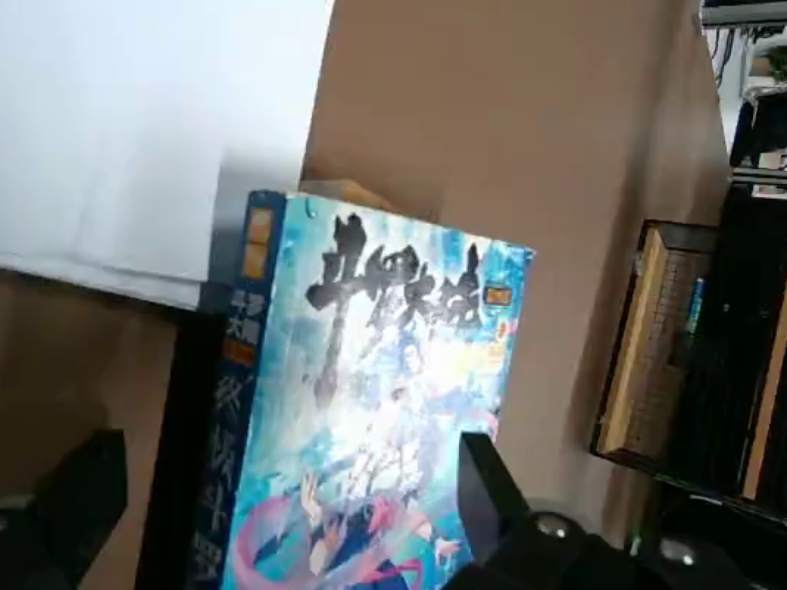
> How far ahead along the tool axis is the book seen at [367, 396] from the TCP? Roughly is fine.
0.02 metres
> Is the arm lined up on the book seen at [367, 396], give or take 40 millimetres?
yes
